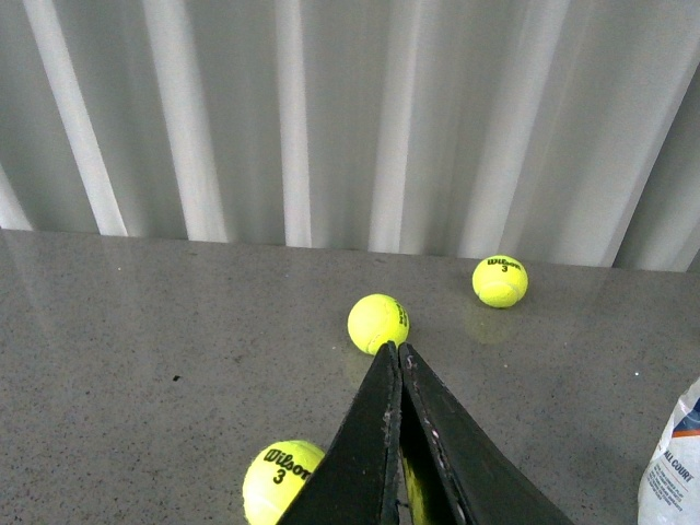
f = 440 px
[request] does the spot at pixel (318, 109) exceed 10 inches in distance from the camera
Format: JSON
[reply] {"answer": true}
[request] Could you work out the distance between the spot at pixel (318, 109) and the spot at pixel (255, 121)? Measure in inches. Format: JSON
[reply] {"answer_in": 3.8}
[request] Of the two, the spot at pixel (185, 473) and the spot at pixel (435, 18), which one is farther back? Format: JSON
[reply] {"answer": "spot at pixel (435, 18)"}
